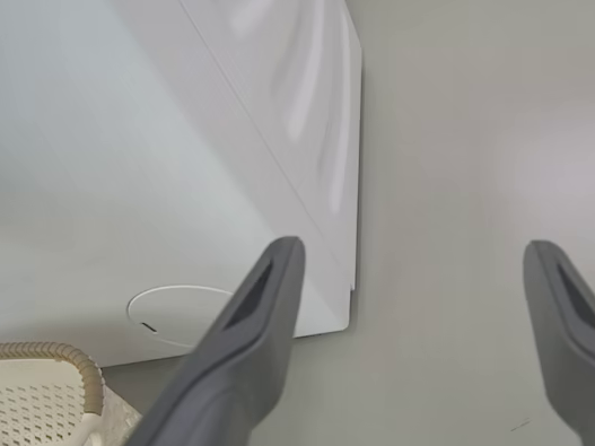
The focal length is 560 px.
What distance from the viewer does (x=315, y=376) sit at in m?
0.476

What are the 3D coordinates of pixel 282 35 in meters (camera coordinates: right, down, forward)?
(-0.011, -0.145, 0.430)

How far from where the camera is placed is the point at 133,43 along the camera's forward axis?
0.882ft

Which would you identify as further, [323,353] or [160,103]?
[323,353]

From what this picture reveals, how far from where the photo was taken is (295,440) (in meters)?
0.452

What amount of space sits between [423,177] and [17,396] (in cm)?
39.1

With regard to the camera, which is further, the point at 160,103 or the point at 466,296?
the point at 466,296

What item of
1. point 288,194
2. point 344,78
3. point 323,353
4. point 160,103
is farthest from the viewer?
point 344,78

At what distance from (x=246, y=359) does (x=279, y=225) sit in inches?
11.51

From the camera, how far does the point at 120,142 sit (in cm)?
31.8

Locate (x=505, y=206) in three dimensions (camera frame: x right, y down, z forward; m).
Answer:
(0.191, -0.014, 0.495)

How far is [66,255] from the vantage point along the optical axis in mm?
409

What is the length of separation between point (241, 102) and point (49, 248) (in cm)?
16.5

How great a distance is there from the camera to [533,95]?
22.19 inches

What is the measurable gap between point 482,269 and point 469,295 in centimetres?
2.7

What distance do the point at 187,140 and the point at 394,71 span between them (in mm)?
437

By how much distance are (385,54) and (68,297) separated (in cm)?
46.9

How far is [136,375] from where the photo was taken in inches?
21.53

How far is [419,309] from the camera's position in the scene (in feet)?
1.543

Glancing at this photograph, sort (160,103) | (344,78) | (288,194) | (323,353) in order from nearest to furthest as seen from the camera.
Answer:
(160,103) < (288,194) < (323,353) < (344,78)

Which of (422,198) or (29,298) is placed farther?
(422,198)

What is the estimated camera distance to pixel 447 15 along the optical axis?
713 millimetres

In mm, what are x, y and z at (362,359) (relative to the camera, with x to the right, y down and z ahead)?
(55, 110, 466)
